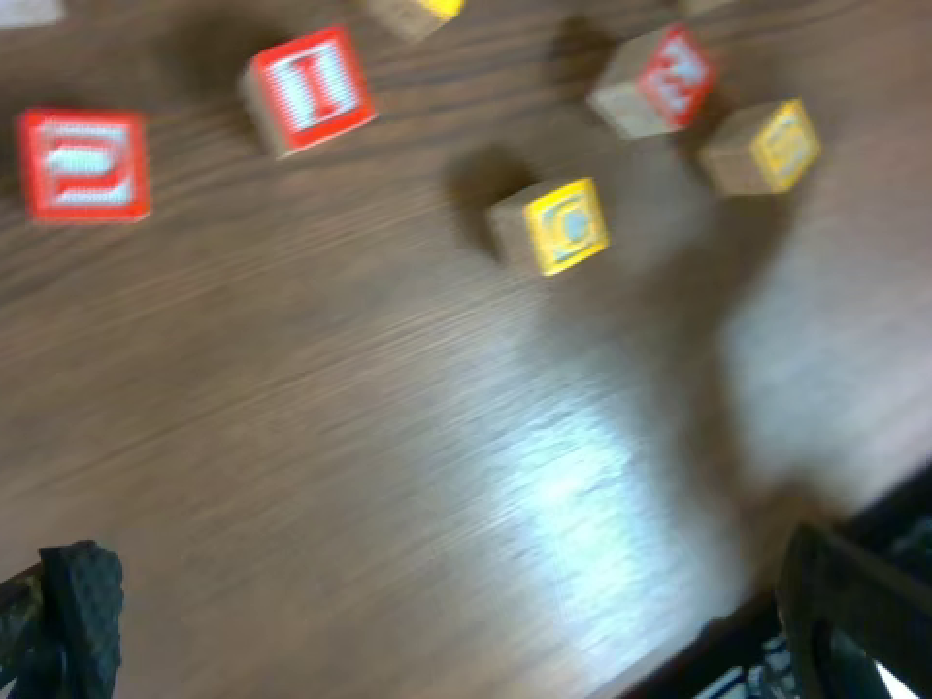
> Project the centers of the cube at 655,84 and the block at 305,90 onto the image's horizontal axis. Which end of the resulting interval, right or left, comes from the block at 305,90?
left
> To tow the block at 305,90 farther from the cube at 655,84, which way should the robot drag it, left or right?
left
